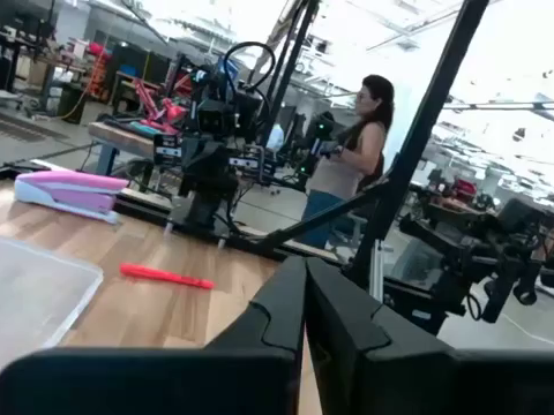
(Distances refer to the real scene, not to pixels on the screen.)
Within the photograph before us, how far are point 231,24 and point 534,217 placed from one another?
14.647 feet

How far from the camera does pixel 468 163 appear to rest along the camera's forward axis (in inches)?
167.58

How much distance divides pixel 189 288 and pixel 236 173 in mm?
219

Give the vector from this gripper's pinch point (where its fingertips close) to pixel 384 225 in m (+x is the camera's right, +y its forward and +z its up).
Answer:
(0.214, 0.668, -0.017)

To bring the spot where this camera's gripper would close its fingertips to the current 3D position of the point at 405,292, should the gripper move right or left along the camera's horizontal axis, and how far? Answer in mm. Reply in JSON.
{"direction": "right", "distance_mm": 272}

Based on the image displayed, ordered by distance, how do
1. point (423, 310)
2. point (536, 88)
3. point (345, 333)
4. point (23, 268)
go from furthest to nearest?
1. point (536, 88)
2. point (423, 310)
3. point (23, 268)
4. point (345, 333)

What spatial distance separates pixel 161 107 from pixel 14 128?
2902mm

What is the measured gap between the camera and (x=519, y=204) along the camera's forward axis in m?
0.828

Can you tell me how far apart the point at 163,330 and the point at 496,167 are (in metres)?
4.581

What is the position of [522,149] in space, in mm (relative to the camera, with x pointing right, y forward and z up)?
(2649, 4011, 630)

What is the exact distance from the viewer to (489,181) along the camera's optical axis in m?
4.212

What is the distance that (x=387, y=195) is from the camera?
762 millimetres

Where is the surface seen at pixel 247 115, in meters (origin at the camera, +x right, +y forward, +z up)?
(-0.050, 0.635, 0.156)

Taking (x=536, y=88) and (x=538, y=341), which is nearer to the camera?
(x=538, y=341)

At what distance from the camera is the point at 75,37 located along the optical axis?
456.7cm

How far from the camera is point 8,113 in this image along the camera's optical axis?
179.29 inches

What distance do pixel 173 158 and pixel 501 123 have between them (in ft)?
14.067

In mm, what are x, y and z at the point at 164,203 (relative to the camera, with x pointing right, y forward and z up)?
(-244, 810, 9)

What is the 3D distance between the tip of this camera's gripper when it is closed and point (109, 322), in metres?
0.362

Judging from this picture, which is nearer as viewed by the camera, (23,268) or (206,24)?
(23,268)

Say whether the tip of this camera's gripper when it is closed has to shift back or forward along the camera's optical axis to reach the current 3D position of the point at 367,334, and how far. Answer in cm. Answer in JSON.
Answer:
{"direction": "back", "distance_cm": 4.7}

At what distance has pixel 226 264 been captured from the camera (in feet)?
2.180

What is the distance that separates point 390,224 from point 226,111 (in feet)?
1.331

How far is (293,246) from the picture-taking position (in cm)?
81.2

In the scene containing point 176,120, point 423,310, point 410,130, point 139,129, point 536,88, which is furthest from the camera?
point 536,88

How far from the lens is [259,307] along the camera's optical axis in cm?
7.3

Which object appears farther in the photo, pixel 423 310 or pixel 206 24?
pixel 206 24
